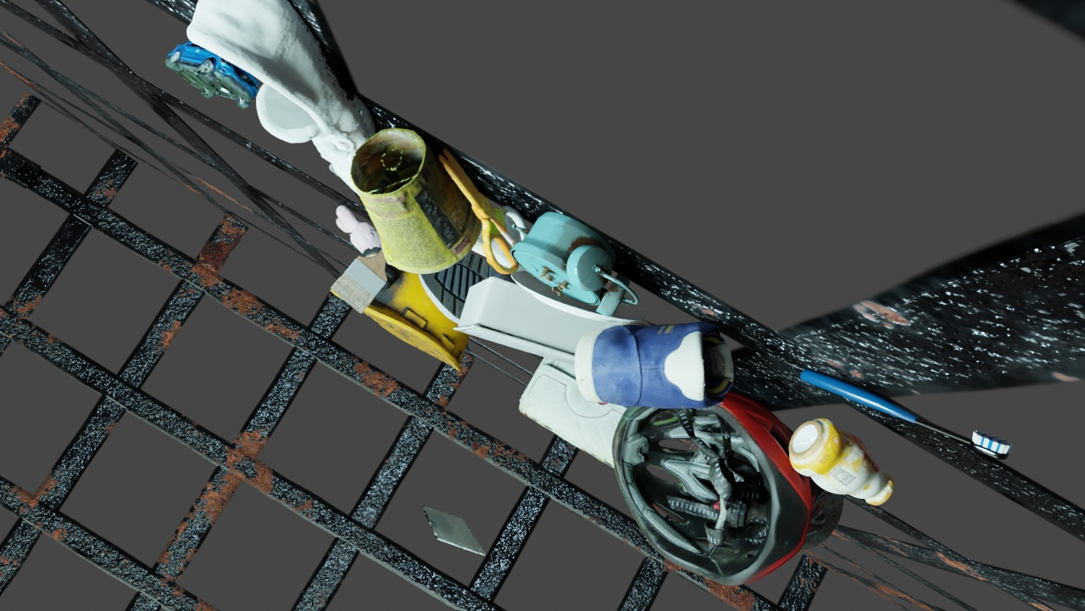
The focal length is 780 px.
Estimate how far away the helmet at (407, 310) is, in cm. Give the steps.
Edge pixels: (347, 267), (465, 347)
Real size across the line of sight ≈ 22.6 cm
Size in the image = √((465 - 347)² + (347 - 267)²) = 143 px
Distance = focal length × real size / size in the image = 780 × 22.6 / 143 = 123.3 cm
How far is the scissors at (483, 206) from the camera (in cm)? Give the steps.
Edge pixels: (446, 149), (504, 274)
Real size across the line of sight ≈ 12.0 cm
Size in the image = √((504 - 446)² + (274 - 149)²) = 138 px
Distance = focal length × real size / size in the image = 780 × 12.0 / 138 = 67.8 cm
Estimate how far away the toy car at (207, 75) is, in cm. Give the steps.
Edge pixels: (169, 52), (252, 99)
Real size across the line of sight ≈ 9.1 cm
Size in the image = √((252 - 169)² + (99 - 52)²) = 95 px
Distance = focal length × real size / size in the image = 780 × 9.1 / 95 = 74.7 cm
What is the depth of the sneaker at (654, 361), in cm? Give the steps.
Edge pixels: (574, 368), (732, 365)
Real size across the line of sight ≈ 15.2 cm
Size in the image = √((732 - 574)² + (368 - 365)²) = 158 px
Distance = focal length × real size / size in the image = 780 × 15.2 / 158 = 75.0 cm
